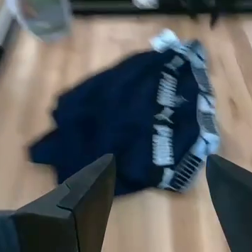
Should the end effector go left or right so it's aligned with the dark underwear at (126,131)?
Left

